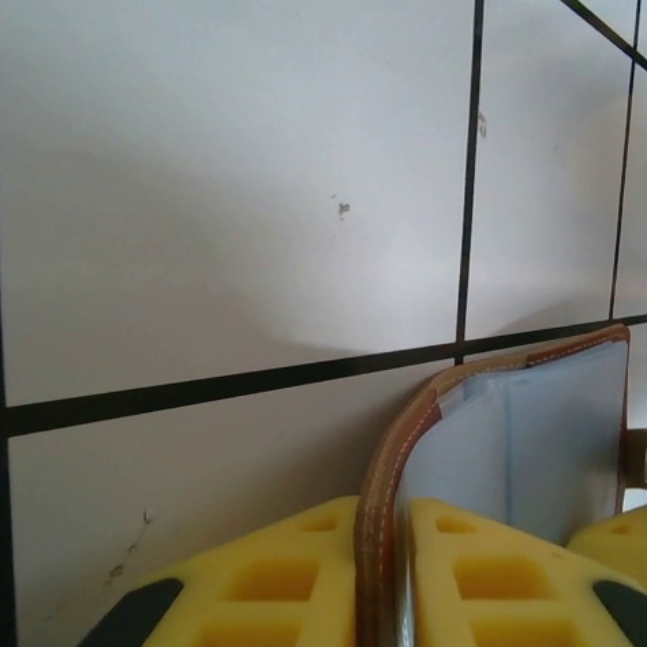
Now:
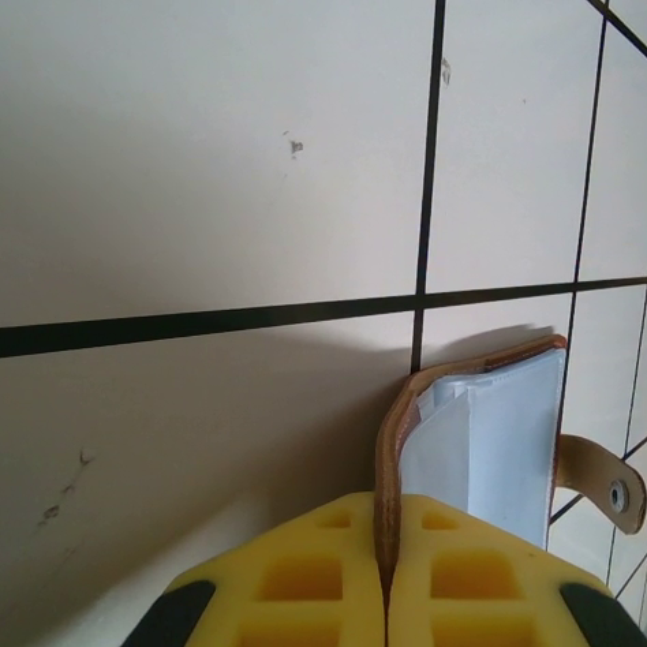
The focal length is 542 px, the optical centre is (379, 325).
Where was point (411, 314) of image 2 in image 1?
[451, 361]
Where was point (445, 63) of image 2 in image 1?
[482, 118]
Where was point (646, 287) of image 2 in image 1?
out of view
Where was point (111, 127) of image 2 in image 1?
[177, 203]
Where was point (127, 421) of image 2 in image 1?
[187, 479]
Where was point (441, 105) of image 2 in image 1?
[479, 158]
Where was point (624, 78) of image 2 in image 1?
out of view
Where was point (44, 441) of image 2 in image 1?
[112, 502]
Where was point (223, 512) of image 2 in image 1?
hidden
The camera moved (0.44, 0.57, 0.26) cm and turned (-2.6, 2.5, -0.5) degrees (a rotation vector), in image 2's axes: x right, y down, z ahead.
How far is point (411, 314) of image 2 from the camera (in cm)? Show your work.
Match in image 1: (451, 361)
Lens distortion: small
With the camera's turn undone = (451, 361) rotated by (2.6, -2.5, 0.5) degrees = (427, 337)
Disparity in y = 337 - 314 = 23 px
Pixels from centre = 337 - 325 = 12 px
Depth = (focal length × move down - pixels from centre × move ahead) / disparity = (542 × 0.57 - 12 × 0.26) / 23 = (308.94 - 3.12) / 23 = 305.82 / 23 = 13.3 cm
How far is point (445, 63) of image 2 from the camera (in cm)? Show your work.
Match in image 1: (482, 118)
Lens distortion: small
With the camera's turn undone = (482, 118) rotated by (2.6, -2.5, 0.5) degrees = (461, 92)
Disparity in y = 92 - 63 = 29 px
Pixels from centre = 92 - 325 = -233 px
Depth = (focal length × move down - pixels from centre × move ahead) / disparity = (542 × 0.57 - (-233) × 0.26) / 29 = (308.94 - (-60.58)) / 29 = 369.52 / 29 = 12.7 cm
